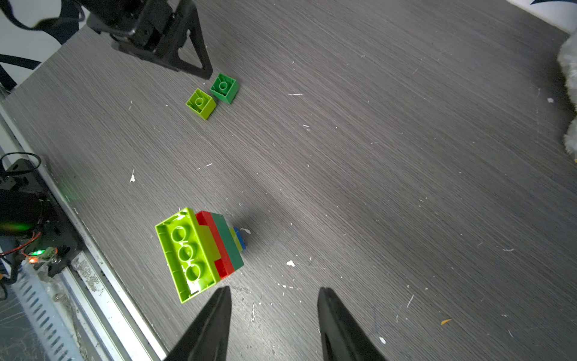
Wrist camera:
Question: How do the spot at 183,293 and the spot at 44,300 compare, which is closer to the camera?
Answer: spot at 183,293

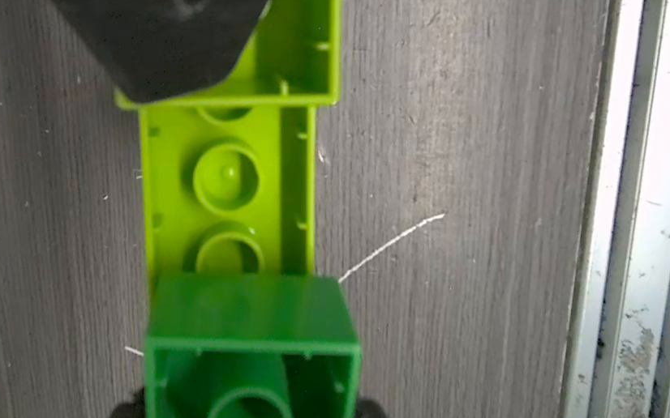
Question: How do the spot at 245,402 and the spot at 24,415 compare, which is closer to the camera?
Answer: spot at 245,402

